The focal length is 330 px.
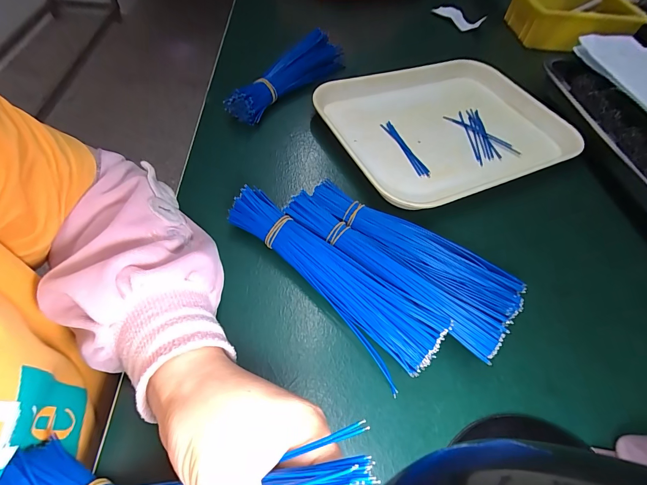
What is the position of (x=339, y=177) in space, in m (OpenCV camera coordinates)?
(0.017, -0.071, 0.362)

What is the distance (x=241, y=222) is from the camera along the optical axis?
293 millimetres

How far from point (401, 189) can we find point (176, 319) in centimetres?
26.7

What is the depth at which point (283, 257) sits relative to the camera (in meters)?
0.29

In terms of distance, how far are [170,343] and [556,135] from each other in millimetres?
452

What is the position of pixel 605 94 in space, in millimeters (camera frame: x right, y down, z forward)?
(335, -176, 394)

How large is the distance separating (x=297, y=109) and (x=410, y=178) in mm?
167

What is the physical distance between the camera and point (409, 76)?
18.00 inches

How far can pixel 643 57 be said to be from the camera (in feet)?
1.48

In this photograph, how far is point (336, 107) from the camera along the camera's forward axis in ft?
1.43

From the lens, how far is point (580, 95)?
0.42 m

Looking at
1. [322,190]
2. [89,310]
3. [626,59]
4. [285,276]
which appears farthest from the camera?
[626,59]

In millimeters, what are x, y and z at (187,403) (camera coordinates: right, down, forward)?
(-60, 71, 147)

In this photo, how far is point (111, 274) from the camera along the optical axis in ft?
0.62

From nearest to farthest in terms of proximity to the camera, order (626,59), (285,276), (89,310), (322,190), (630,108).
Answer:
1. (89,310)
2. (285,276)
3. (322,190)
4. (630,108)
5. (626,59)

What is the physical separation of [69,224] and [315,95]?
294mm

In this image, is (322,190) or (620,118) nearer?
(322,190)

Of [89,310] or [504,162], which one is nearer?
[89,310]

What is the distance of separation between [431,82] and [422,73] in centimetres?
2.0

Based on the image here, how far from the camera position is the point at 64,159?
217 millimetres

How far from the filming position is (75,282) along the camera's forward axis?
182 mm

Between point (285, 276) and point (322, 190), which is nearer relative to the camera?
point (285, 276)

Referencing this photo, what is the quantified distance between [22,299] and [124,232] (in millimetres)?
71
